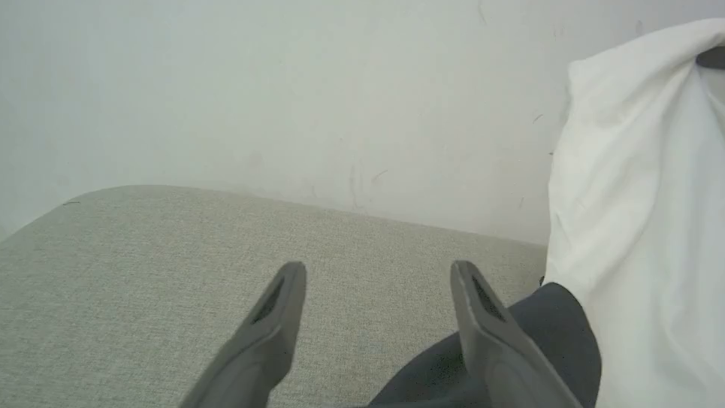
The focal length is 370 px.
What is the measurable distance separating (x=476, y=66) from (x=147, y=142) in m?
0.471

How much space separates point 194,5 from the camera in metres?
0.466

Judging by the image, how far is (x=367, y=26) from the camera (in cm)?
46.7

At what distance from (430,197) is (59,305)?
45.3 cm

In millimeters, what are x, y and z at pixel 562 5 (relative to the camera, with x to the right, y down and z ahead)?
(243, -243, 439)

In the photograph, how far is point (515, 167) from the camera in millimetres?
545

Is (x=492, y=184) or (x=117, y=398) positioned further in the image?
(x=492, y=184)

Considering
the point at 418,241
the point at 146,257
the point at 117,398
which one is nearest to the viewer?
the point at 117,398

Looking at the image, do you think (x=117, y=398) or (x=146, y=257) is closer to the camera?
(x=117, y=398)

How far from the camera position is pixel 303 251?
33.1 cm

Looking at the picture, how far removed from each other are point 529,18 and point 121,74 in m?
0.529

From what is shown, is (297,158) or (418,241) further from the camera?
(297,158)

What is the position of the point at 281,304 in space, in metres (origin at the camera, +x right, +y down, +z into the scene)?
(-0.019, 0.024, 0.087)

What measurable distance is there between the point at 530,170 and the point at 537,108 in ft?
0.311

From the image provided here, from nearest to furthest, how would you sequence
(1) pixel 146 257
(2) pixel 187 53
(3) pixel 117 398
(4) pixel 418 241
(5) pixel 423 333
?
1. (3) pixel 117 398
2. (5) pixel 423 333
3. (1) pixel 146 257
4. (4) pixel 418 241
5. (2) pixel 187 53

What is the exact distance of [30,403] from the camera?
187 millimetres

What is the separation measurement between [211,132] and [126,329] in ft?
1.187

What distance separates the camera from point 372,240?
0.365m

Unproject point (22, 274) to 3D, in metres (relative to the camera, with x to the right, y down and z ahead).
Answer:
(-0.246, 0.051, 0.276)

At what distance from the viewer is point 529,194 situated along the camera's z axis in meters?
0.565

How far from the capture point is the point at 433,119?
1.699 ft

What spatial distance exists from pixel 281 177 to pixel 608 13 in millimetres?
488

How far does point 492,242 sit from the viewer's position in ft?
1.291
